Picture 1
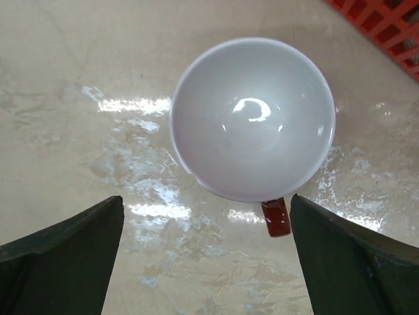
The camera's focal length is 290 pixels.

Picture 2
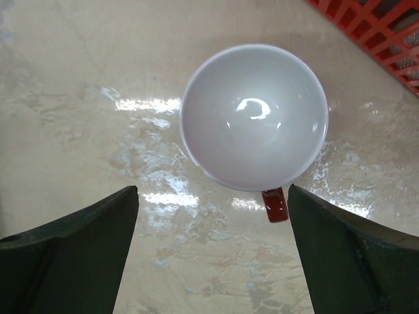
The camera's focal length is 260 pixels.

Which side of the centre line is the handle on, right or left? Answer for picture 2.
right
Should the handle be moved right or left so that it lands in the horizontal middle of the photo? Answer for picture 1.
left
